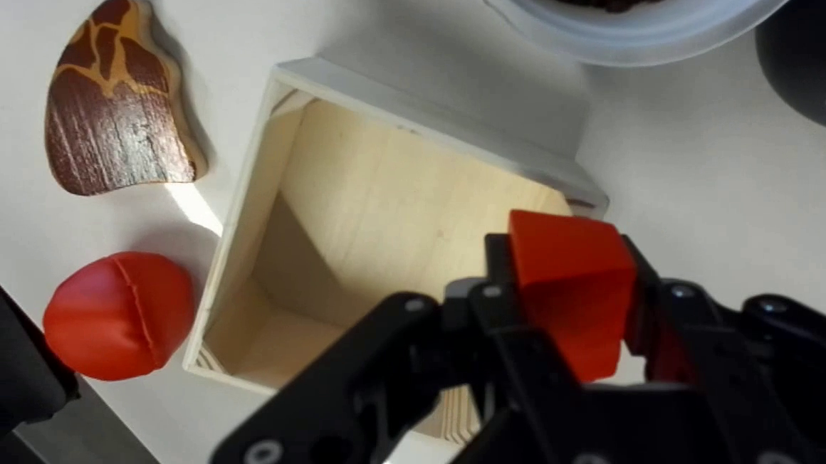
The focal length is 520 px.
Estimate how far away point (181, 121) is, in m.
0.237
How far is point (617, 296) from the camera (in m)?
0.144
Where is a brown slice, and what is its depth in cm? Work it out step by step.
Position in the image: (117, 104)
Endpoints: (85, 20), (134, 184)
Size in the image = √((134 − 85)² + (184 − 20)²) = 171 px
Real size ≈ 7.1 cm
Distance from the camera = focal length × real size / size in the image = 520 × 7.1 / 171 = 21.6 cm
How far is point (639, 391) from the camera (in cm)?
9.5
